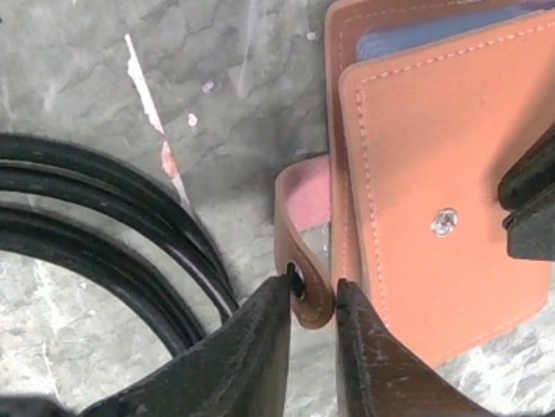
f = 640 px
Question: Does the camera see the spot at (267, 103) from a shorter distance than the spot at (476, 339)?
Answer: Yes.

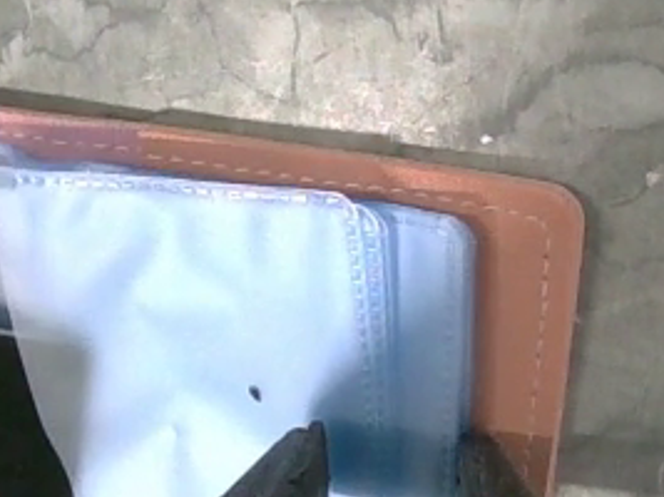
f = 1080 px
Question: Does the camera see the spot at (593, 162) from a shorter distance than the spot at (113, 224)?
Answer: Yes.

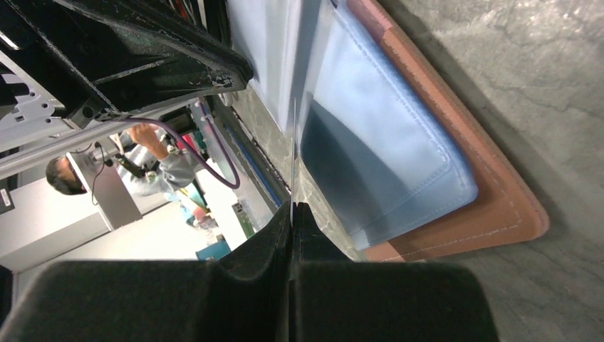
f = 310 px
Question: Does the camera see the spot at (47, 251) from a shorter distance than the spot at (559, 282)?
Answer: No.

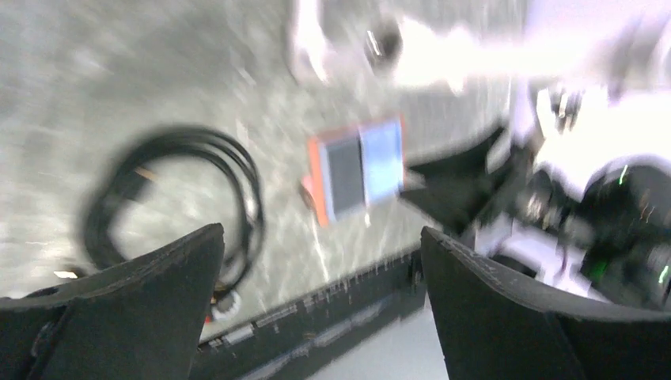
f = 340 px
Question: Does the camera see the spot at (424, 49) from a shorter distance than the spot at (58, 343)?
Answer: No.

